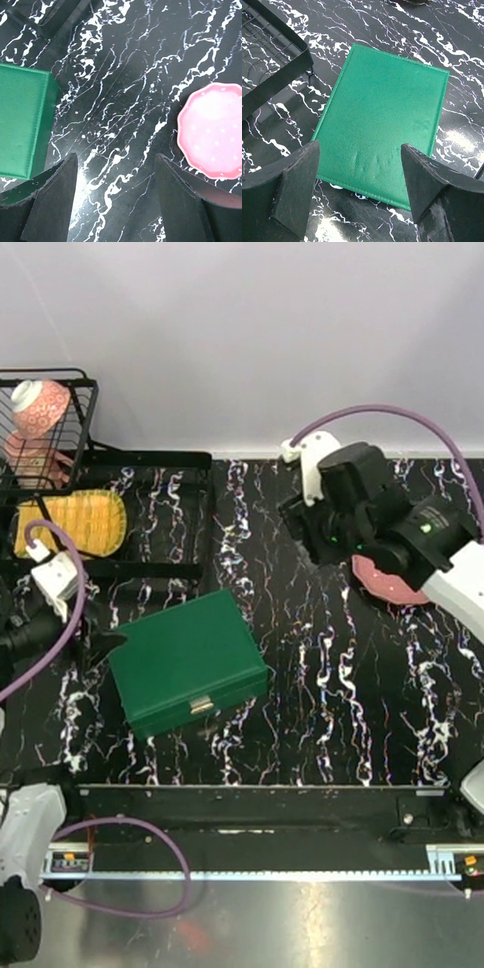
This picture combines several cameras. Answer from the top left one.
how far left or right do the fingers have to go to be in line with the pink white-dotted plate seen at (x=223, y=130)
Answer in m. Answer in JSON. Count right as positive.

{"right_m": 0.223}

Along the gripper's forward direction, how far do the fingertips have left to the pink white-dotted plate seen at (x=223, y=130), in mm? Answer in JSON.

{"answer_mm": 204}

